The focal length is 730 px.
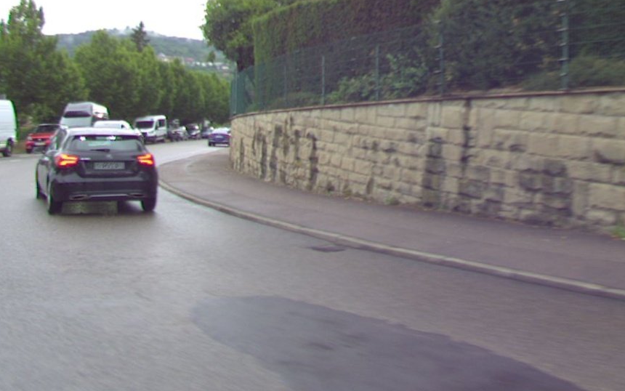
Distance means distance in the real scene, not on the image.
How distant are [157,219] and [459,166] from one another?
5045 millimetres

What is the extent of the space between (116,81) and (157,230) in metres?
46.2

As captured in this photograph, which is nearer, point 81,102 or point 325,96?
point 325,96

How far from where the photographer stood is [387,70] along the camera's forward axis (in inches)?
547

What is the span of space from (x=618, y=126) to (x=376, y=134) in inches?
200

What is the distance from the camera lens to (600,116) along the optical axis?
918cm

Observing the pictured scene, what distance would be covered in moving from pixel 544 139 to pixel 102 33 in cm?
5231

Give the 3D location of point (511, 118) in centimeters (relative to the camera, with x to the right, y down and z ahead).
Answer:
(292, -110, 1038)

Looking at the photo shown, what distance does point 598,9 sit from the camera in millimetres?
9730

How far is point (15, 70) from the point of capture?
1540 inches

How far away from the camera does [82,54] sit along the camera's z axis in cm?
5629

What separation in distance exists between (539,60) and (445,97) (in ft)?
5.50

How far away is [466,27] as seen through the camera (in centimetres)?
1138

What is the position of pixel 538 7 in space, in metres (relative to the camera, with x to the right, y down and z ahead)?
(3.30, -2.64, 10.10)

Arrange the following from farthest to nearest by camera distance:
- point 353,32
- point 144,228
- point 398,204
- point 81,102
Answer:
1. point 81,102
2. point 353,32
3. point 398,204
4. point 144,228

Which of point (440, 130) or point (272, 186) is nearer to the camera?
point (440, 130)

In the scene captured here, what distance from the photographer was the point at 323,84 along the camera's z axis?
14862mm

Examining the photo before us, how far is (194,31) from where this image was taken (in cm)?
2611

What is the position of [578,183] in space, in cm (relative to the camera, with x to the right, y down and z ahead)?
(357, -15, 950)

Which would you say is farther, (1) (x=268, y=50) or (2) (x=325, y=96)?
(1) (x=268, y=50)

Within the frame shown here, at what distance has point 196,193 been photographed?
16.7 metres

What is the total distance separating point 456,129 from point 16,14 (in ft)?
116

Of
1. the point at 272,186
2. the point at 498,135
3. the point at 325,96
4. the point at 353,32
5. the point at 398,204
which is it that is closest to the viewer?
the point at 498,135
